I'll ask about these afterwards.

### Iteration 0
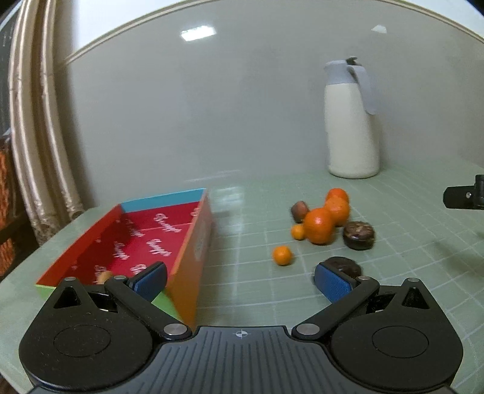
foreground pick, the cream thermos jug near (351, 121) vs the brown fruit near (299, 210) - The brown fruit
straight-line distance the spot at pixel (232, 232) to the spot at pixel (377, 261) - 8.0 in

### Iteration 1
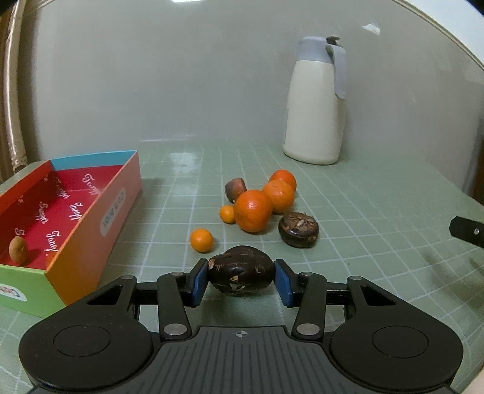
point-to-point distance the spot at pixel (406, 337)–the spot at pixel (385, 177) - 18.2 in
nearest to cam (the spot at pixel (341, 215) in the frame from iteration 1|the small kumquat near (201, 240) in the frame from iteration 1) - The small kumquat near (201, 240) in the frame from iteration 1
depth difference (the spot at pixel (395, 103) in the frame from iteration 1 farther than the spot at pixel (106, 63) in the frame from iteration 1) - 3.3 in

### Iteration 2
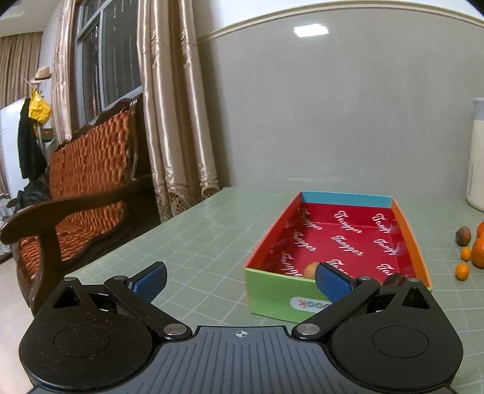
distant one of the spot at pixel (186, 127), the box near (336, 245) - The spot at pixel (186, 127)

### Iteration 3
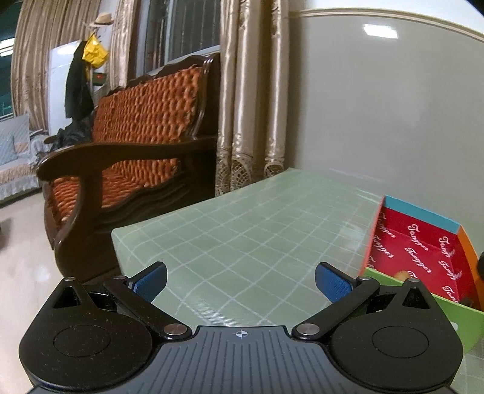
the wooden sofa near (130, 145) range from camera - 20.2 in
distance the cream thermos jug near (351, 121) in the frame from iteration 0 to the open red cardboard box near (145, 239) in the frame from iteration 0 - 17.8 in
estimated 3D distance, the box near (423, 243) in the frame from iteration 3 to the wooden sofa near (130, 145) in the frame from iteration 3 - 26.7 in
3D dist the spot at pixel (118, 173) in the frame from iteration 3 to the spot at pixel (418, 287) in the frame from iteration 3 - 52.9 in
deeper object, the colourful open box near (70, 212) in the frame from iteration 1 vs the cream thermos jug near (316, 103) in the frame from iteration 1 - The cream thermos jug
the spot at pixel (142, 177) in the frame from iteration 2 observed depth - 28.4 in
